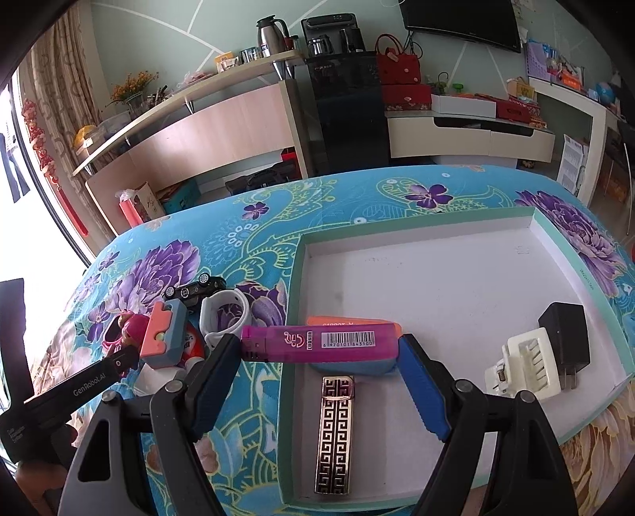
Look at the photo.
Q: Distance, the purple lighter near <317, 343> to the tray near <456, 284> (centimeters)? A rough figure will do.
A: around 15cm
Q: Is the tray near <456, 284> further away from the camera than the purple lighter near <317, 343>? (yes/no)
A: yes
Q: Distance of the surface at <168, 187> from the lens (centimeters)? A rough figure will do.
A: around 139cm
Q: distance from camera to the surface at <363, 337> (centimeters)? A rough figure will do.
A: around 11cm
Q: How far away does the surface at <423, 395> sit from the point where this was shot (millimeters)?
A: around 79mm
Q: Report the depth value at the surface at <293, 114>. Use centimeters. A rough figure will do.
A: around 77cm
